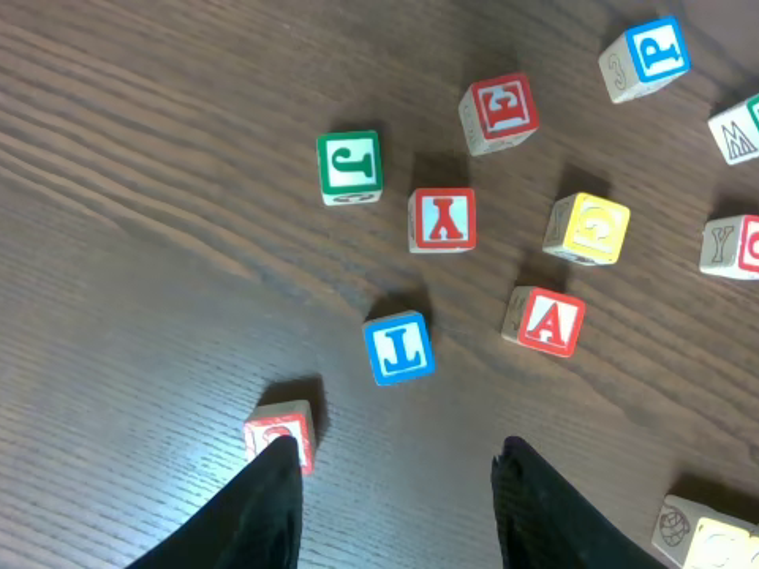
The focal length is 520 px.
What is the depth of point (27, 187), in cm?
26.6
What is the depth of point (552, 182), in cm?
29.1
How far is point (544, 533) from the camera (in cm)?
6.6
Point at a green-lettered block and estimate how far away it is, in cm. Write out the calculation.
Location: (347, 149)
Edge pixels: (320, 170), (382, 166)
Apparent size = √((382 - 320)² + (170 - 166)²) = 62 px
Physical size ≈ 3.0 cm
Distance = focal length × physical size / apparent size = 520 × 3.0 / 62 = 25.2 cm
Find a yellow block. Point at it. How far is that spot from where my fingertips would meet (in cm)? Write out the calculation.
Where the fingertips would meet: at (389, 466), depth ≈ 9.5 cm
Yellow block: at (600, 218), depth ≈ 26.1 cm
Forward = object depth - fingertip depth = 26.1 - 9.5 = 16.6 cm
Right of the fingertips ≈ 10.6 cm
Down from the fingertips ≈ -6.7 cm
Straight-line distance = √(forward² + right² + down²) = √(16.6² + 10.6² + (-6.7)²) = 20.8 cm
